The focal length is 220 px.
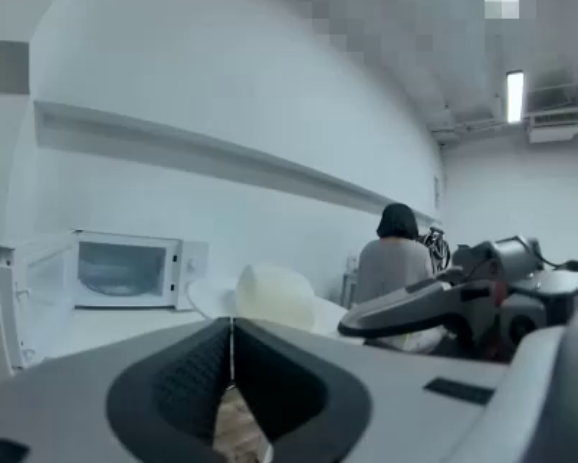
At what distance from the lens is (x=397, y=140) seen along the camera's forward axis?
2.376 meters

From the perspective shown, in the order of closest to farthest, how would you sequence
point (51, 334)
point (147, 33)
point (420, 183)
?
point (51, 334) → point (147, 33) → point (420, 183)

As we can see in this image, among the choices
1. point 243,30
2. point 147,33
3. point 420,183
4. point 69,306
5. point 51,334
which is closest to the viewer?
point 51,334

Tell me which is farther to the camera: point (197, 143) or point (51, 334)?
point (197, 143)

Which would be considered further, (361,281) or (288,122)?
(361,281)

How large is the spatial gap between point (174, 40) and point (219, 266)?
1194 millimetres

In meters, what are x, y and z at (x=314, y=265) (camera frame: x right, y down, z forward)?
(0.191, 0.253, 1.653)

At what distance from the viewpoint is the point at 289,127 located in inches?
47.50

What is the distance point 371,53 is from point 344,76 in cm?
99.4

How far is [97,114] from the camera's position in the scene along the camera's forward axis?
574 millimetres

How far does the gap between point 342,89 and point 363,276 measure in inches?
57.20

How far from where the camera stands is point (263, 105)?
42.26 inches

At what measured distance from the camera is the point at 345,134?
161.0cm

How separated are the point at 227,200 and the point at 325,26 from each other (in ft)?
6.084

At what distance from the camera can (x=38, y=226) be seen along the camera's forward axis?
517 millimetres

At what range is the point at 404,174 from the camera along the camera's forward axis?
8.195 ft

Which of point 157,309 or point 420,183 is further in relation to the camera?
point 420,183

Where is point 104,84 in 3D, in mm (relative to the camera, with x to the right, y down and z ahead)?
(-701, -590, 541)

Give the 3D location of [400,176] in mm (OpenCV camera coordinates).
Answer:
(1282, -601, 2392)

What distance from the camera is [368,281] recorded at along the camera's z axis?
1.362m

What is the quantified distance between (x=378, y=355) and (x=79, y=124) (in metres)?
1.168

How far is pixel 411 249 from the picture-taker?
123.8 centimetres

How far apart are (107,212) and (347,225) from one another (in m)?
1.759
